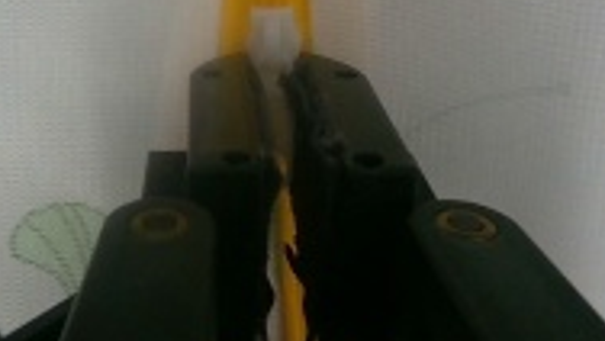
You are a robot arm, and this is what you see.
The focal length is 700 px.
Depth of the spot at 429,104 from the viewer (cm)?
It's about 14.4 centimetres away.
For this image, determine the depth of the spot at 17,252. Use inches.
The depth is 5.1 inches.
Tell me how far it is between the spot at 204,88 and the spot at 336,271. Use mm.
It's about 30 millimetres.
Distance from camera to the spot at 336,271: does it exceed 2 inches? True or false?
true
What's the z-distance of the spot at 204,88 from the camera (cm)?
It's 9.2 centimetres away.
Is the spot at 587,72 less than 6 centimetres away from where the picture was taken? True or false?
false
